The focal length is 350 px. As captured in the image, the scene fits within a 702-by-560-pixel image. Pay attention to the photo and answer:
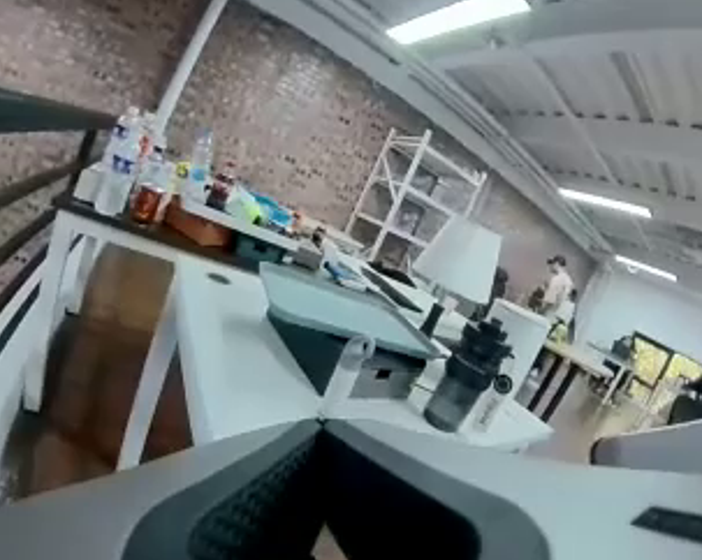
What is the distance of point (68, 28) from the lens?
1825mm

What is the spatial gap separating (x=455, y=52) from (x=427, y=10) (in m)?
1.020

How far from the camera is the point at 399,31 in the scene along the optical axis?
227.9 centimetres

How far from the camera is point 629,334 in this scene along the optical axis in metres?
5.263

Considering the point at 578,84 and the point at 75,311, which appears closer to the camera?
the point at 75,311

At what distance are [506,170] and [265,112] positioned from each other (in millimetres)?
3554

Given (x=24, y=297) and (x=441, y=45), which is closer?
(x=24, y=297)

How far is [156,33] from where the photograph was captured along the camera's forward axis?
221.3cm

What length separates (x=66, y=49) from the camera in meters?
1.886

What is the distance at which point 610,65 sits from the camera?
231.1 cm

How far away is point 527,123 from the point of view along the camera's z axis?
401.9 centimetres

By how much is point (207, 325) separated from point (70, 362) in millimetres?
1138

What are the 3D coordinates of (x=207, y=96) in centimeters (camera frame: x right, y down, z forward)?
(-124.9, -159.7, 264.6)

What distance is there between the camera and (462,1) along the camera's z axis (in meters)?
1.650

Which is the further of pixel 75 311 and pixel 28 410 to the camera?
pixel 75 311

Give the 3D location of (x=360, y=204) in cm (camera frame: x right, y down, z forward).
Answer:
(10.8, -84.4, 385.5)

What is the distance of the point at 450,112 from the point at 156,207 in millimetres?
4126
